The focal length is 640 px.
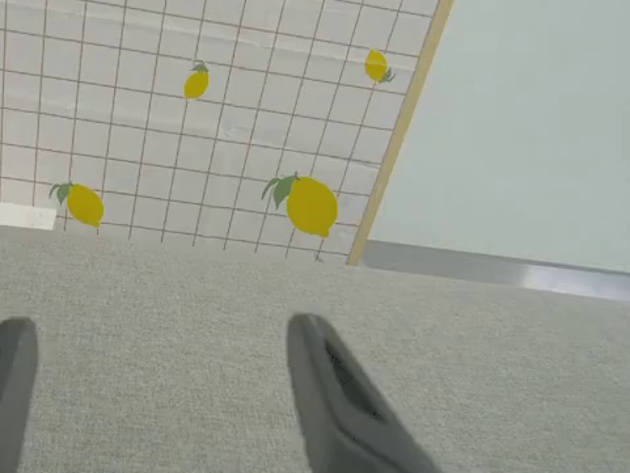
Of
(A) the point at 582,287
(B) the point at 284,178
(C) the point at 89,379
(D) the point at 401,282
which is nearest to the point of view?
(C) the point at 89,379

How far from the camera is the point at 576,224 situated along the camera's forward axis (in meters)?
1.386

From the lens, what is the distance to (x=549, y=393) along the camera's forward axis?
0.375 m

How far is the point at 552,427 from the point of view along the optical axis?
1.127 ft

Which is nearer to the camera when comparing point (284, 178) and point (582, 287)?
point (284, 178)

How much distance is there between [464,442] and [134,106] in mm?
695

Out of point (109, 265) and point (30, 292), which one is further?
point (109, 265)

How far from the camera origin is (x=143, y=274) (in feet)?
1.229

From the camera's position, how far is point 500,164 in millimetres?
1273

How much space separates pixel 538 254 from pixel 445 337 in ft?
3.477

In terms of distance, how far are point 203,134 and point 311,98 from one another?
154 millimetres

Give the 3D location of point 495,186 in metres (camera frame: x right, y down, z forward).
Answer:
(0.313, -0.087, 1.292)

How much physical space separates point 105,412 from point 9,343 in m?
0.178

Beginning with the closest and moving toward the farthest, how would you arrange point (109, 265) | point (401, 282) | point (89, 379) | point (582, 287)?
point (89, 379) → point (109, 265) → point (401, 282) → point (582, 287)

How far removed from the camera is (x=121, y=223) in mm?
932

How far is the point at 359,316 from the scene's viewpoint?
0.400 metres

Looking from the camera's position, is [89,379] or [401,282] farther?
[401,282]

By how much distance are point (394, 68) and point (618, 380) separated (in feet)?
2.042

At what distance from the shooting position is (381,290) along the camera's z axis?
44.4cm

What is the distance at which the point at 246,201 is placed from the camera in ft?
3.213

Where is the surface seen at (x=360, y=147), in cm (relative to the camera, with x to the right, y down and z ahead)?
(6.0, -12.7, 98.7)

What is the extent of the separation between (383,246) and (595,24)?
1.589 ft

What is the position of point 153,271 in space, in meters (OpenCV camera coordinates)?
(-0.096, 0.021, 0.382)
